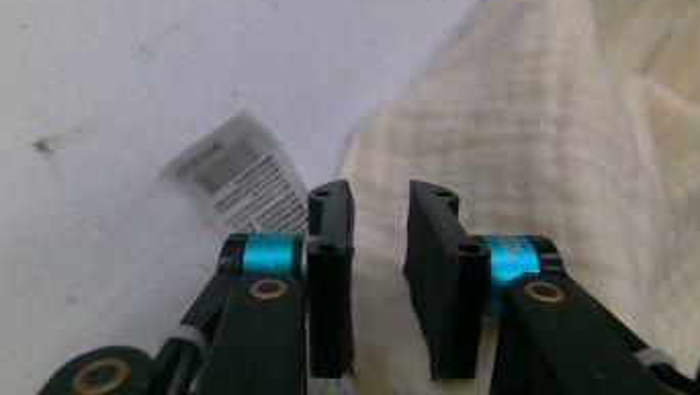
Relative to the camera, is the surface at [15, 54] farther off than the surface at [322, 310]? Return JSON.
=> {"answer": true}
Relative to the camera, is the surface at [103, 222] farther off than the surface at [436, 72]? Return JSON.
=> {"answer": false}
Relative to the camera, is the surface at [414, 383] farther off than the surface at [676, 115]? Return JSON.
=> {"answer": false}
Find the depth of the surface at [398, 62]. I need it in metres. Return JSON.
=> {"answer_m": 0.156}
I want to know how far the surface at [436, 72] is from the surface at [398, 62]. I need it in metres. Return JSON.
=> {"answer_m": 0.014}
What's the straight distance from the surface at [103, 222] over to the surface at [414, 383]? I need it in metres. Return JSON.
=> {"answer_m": 0.088}
